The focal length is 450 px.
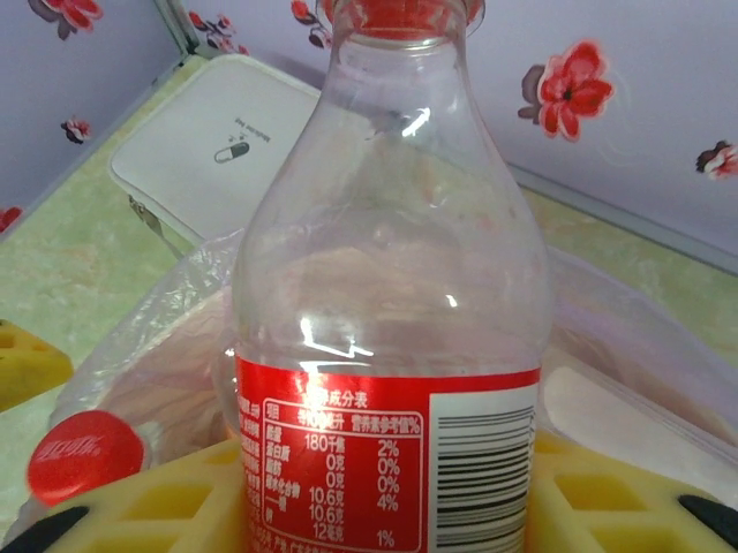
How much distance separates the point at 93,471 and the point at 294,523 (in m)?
0.112

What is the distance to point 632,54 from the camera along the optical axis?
389 mm

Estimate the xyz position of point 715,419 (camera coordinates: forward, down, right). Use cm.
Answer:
(13.9, 4.5, 10.7)

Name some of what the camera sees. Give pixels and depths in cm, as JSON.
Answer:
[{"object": "red label", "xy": [346, 461], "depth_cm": 5.8}, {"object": "lid", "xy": [218, 149], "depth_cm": 49.2}]

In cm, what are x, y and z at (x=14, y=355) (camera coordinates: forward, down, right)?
(19.7, 3.5, -15.9)

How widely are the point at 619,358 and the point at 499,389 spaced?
11.7 centimetres

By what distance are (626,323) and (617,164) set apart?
0.403 metres

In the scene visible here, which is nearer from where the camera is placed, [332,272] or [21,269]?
[332,272]

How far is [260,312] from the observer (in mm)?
69

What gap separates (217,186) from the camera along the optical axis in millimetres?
472

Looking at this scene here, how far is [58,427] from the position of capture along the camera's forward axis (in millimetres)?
146

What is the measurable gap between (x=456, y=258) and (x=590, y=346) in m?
0.118

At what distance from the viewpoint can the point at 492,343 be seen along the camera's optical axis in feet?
0.209

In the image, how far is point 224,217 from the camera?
453 mm

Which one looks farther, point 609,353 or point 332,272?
point 609,353

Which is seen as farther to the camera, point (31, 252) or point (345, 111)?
point (31, 252)

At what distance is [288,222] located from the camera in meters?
0.075

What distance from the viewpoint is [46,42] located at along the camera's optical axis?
0.589m
